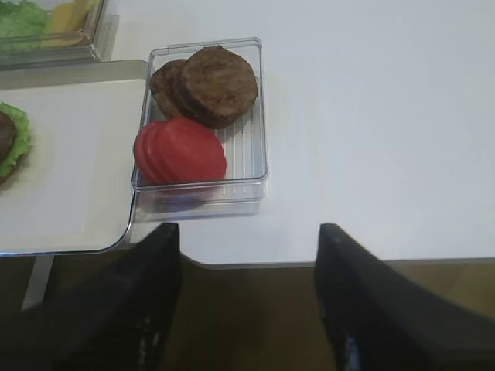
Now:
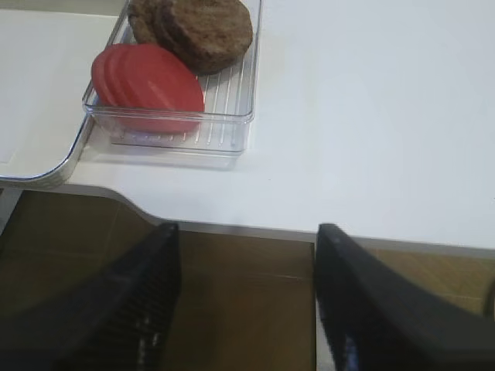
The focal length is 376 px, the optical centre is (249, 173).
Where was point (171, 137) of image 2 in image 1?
[203, 193]
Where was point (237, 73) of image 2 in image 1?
[249, 121]
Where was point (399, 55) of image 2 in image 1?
[390, 79]
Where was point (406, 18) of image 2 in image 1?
[394, 38]
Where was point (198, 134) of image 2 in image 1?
[224, 187]
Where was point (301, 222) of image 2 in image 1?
hidden
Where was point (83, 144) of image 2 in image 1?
[135, 208]
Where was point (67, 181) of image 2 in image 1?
[128, 242]
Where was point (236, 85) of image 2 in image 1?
[249, 133]
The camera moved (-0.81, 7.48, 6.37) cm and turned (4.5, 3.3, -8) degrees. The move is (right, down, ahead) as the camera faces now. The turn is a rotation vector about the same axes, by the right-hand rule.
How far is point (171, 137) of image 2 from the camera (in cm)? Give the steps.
Same point in image 1: (203, 193)
Lens distortion: small
Without the rotation = (203, 193) rotated by (-4.5, -3.3, 8) degrees = (176, 215)
Disparity in y = 215 − 137 = 78 px
Pixels from centre = 215 − 173 = 42 px
Depth = (focal length × move down − pixels from centre × move ahead) / disparity = (376 × 7.48 − 42 × 6.37) / 78 = (2812.48 − 267.54) / 78 = 2544.94 / 78 = 32.6 cm
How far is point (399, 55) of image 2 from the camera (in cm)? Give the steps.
Same point in image 1: (390, 79)
Lens distortion: small
Without the rotation = (390, 79) rotated by (-4.5, -3.3, 8) degrees = (373, 130)
Disparity in y = 130 − 55 = 75 px
Pixels from centre = 130 − 173 = -43 px
Depth = (focal length × move down − pixels from centre × move ahead) / disparity = (376 × 7.48 − (-43) × 6.37) / 75 = (2812.48 − (-273.91)) / 75 = 3086.39 / 75 = 41.2 cm
